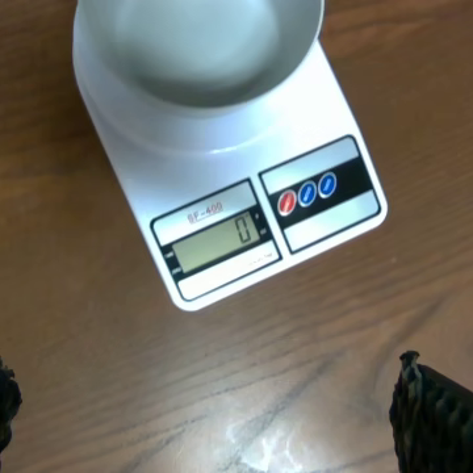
> How far in the gripper's pointing direction does the display lie beyond the fingertips, in m?
Approximately 0.167 metres.
> The white scale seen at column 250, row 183: how far in front of the fingers, along the direction the hand points, in m?
Approximately 0.181 metres.
> Identify whether the display is left or right of the gripper in the image.
Right.
